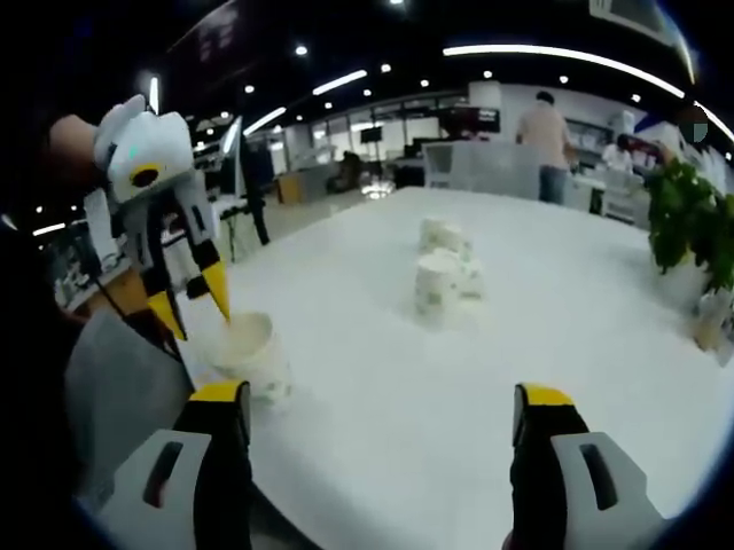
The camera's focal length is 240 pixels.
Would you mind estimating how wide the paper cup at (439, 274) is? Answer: That'd be about 0.054 m.
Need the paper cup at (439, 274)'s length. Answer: About 0.088 m.
